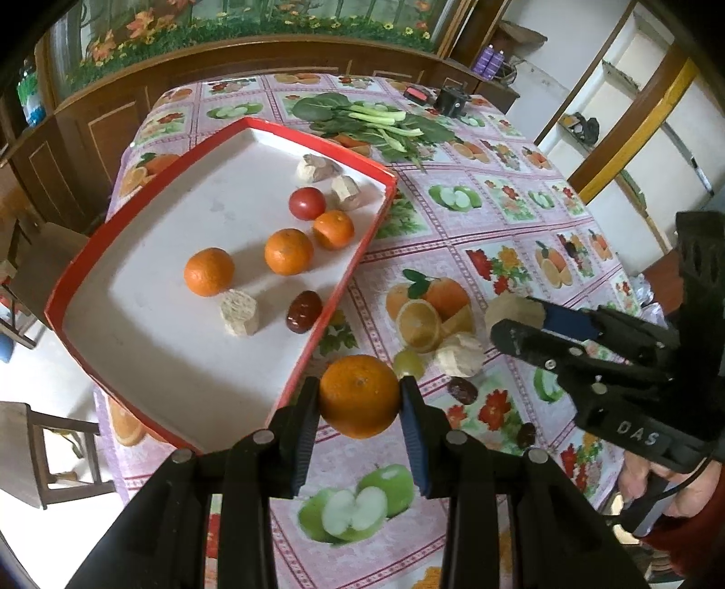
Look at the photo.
Q1. Would the part of the red-rimmed white tray at (204, 181) survive a crop that discards the right half of the image?
A1. yes

Q2. If this photo were placed immediately to the right of another photo, would the red-rimmed white tray at (204, 181) be closer to the join than to this photo's outer edge?
A2. yes

Q3. If a depth image from this camera shows near things brighter, would the green grape at (408, 364) appear darker than the orange at (358, 395)?
A3. yes

Q4. In a Cartesian frame with y pointing up over the image, would subtracting the y of the dark red date from the y of the tomato at (307, 203) give a positive or negative number?
A4. positive

